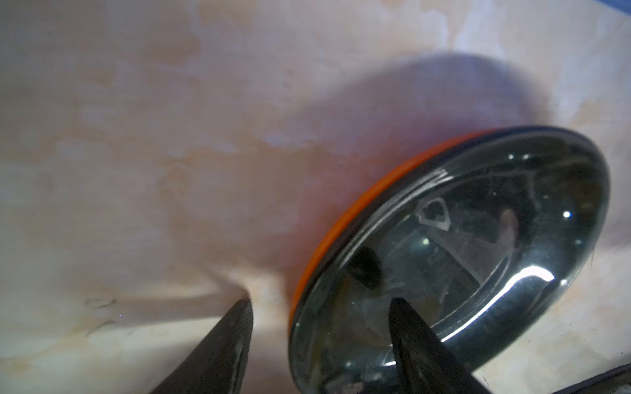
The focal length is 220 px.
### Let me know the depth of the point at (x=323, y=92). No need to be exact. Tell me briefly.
Somewhere near 71 mm.

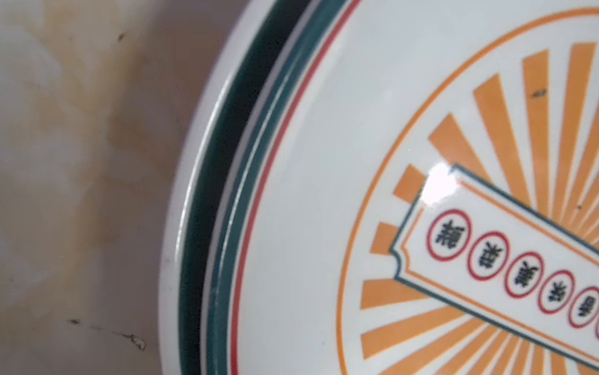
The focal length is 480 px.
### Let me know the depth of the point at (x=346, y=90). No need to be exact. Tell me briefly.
Somewhere near 91 mm.

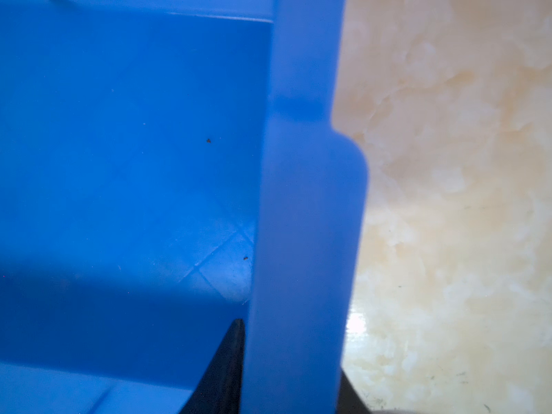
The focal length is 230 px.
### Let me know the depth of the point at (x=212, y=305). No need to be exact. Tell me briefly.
Somewhere near 150 mm.

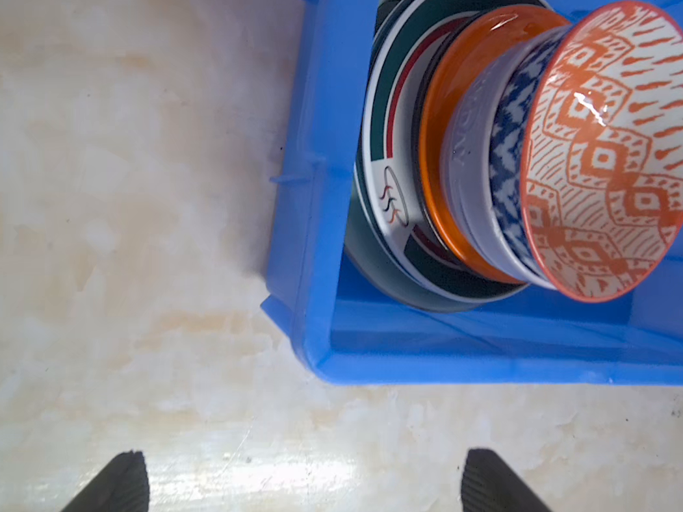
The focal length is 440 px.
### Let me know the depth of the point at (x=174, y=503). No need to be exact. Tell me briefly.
Somewhere near 243 mm.

